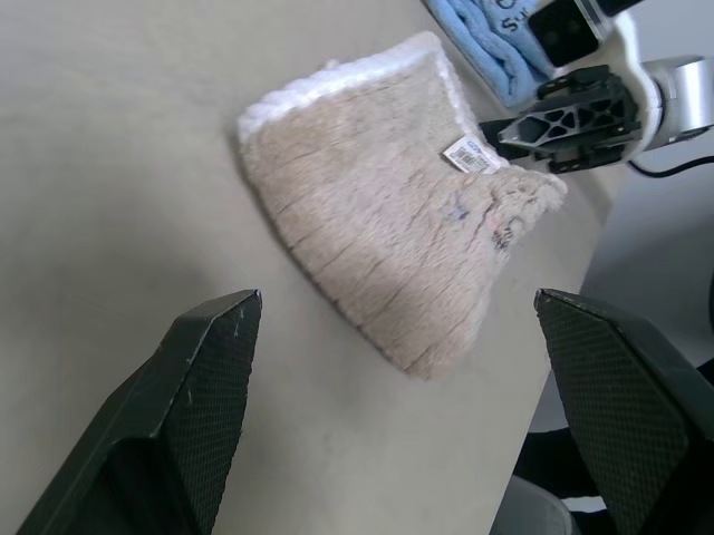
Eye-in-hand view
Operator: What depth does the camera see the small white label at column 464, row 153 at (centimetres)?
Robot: about 21.0 cm
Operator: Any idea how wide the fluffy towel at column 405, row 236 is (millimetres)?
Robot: about 110 mm
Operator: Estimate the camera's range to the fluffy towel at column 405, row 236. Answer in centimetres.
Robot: about 17.0 cm
